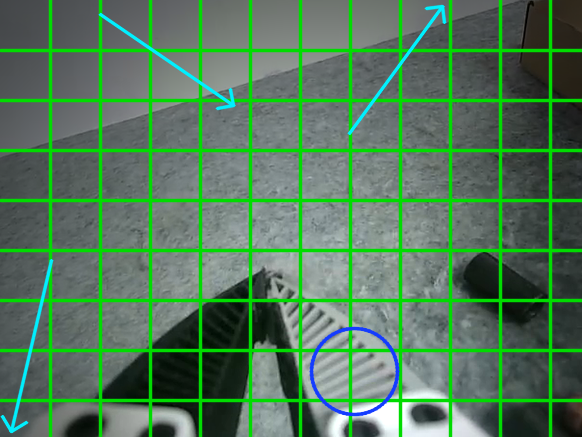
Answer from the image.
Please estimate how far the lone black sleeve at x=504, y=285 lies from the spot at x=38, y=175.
approximately 400 millimeters
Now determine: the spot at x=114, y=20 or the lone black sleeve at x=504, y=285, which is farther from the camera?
the spot at x=114, y=20
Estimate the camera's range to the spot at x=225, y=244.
approximately 281 millimeters
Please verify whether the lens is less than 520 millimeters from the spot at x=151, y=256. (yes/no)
yes
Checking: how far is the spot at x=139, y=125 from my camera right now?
approximately 429 millimeters
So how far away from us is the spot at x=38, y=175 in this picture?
approximately 408 millimeters
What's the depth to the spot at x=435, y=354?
approximately 197 millimeters
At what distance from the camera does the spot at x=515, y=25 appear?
approximately 394 millimeters
